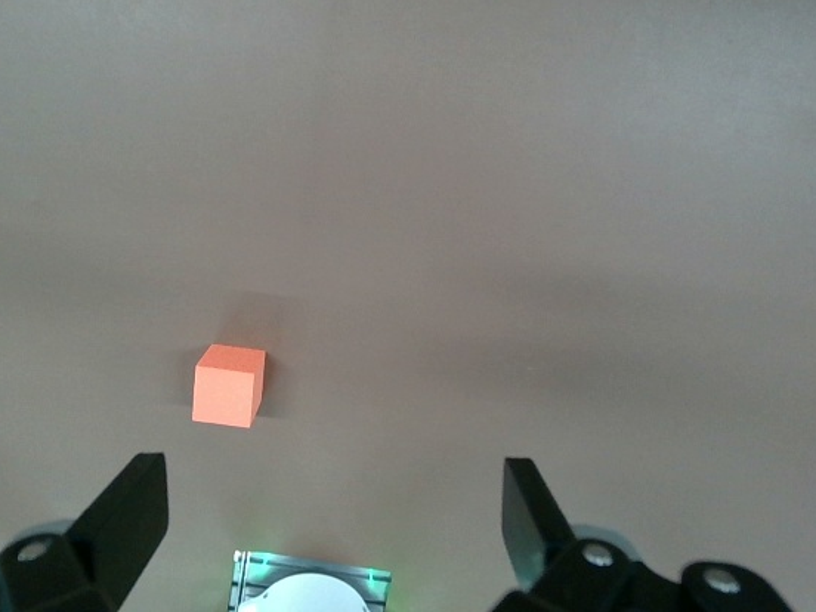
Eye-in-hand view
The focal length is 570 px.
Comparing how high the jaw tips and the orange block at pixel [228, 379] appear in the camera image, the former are lower.
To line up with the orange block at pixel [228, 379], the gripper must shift left.
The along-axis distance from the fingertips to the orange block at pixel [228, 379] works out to 40 cm.
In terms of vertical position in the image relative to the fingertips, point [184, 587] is further down.
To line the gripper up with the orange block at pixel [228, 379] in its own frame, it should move 14 cm to the left and 11 cm down.
